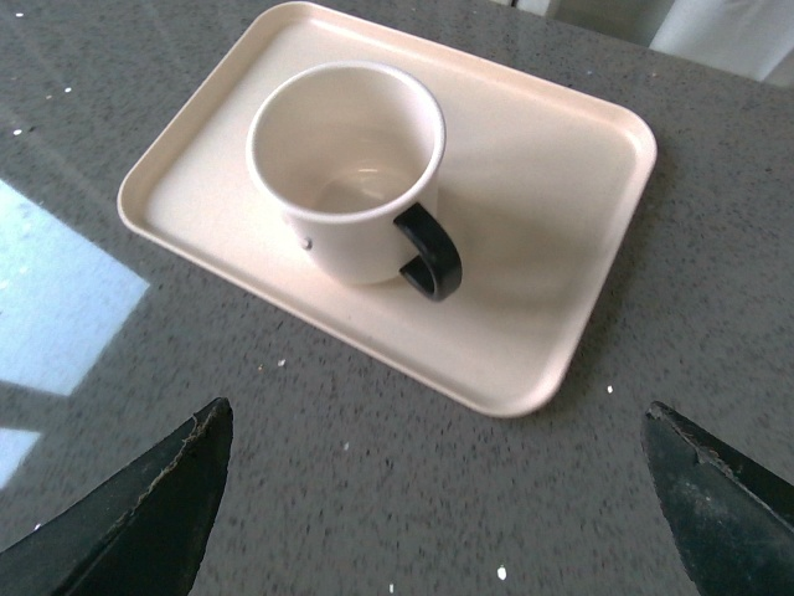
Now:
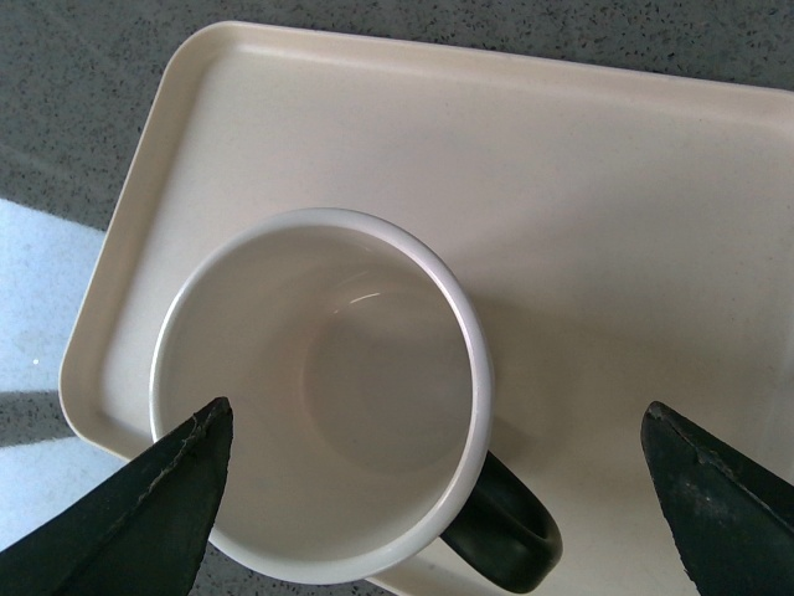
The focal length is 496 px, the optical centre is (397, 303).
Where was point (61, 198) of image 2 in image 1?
[147, 82]
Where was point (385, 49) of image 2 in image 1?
[405, 41]
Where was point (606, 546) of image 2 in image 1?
[486, 335]
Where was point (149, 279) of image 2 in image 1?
[205, 142]
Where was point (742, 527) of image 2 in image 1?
on the gripper
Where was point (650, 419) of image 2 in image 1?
on the gripper
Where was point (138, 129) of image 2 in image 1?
[220, 53]
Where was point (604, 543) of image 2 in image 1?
[486, 333]
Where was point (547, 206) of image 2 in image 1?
[486, 146]
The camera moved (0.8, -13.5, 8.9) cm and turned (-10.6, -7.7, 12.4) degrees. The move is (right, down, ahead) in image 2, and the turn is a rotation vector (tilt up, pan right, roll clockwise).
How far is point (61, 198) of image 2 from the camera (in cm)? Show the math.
Match in image 1: (147, 82)
Lens distortion: small
Corrected for the turn = (147, 82) rotated by (10.6, 7.7, -12.4) degrees = (155, 37)
Parallax in y = 37 − 198 = -161 px
Pixels from centre = 37 − 303 = -266 px
Depth = (focal length × move down − pixels from centre × move ahead) / parallax = (496 × (-13.5) − (-266) × 8.9) / (-161) = (-6696 − (-2367.4)) / (-161) = -4328.6 / (-161) = 26.9 cm
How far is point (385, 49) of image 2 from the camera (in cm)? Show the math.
Match in image 1: (405, 41)
Lens distortion: small
Corrected for the turn = (405, 41) rotated by (10.6, 7.7, -12.4) degrees = (402, -94)
Parallax in y = -94 − 49 = -143 px
Pixels from centre = -94 − 303 = -397 px
Depth = (focal length × move down − pixels from centre × move ahead) / parallax = (496 × (-13.5) − (-397) × 8.9) / (-143) = (-6696 − (-3533.3)) / (-143) = -3162.7 / (-143) = 22.1 cm
